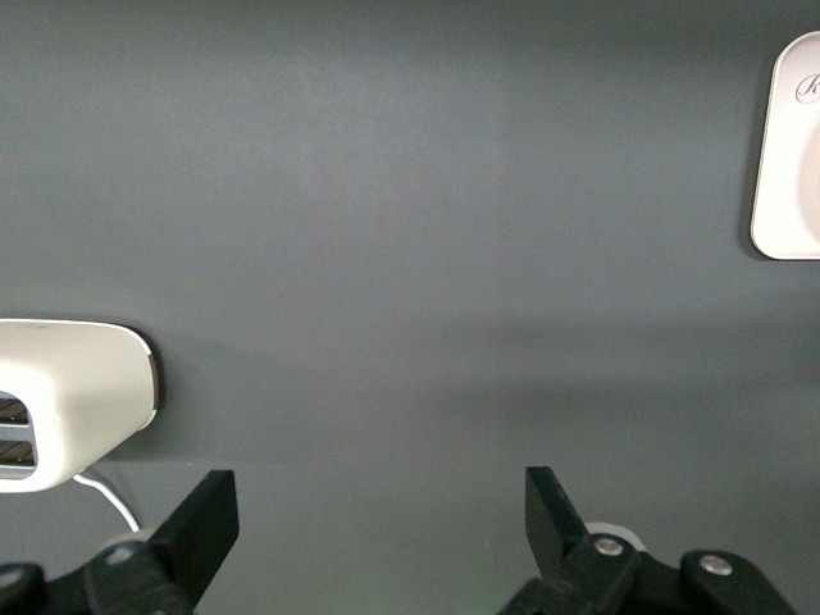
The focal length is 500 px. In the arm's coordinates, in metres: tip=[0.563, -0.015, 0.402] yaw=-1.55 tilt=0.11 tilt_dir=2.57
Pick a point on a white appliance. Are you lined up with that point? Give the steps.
White appliance: pixel (71, 404)
Spot straight below the gripper: (427, 302)
Offset right in the image ≈ -0.331 m
Offset up in the image ≈ -0.070 m
Image right, in the arm's axes = (cos(yaw), sin(yaw)) = (cos(-1.55), sin(-1.55)) = (0.021, -1.000)
Image up, in the arm's axes = (-sin(yaw), cos(yaw)) = (1.000, 0.021)
Move = offset right · image right + offset up · image up = -0.331 · (0.021, -1.000) + (-0.070) · (1.000, 0.021) = (-0.077, 0.330) m
New position = tip + move = (0.563, -0.015) + (-0.077, 0.330) = (0.486, 0.315) m
Length of the move = √((-0.077)² + 0.330²) = 0.339 m
Lined up (within 0.02 m)? 0.339 ≥ 0.02, so no
